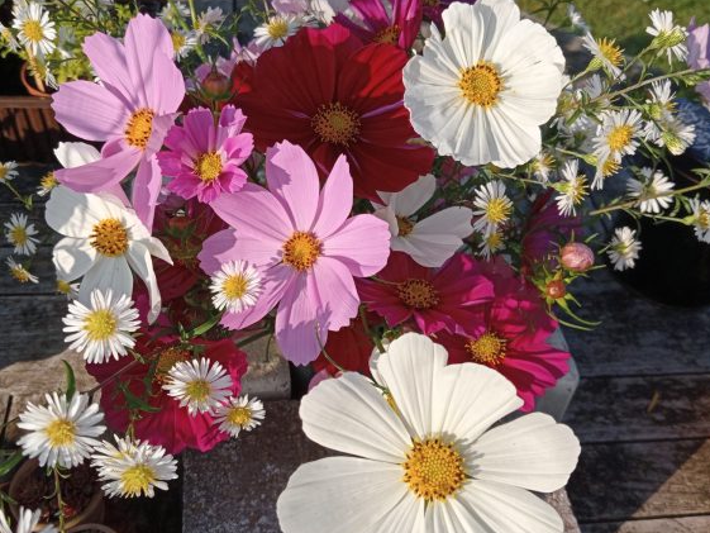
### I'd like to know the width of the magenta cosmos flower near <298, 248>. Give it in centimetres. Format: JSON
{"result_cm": 7.5}

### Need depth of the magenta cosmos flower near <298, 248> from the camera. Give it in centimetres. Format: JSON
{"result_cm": 43.5}

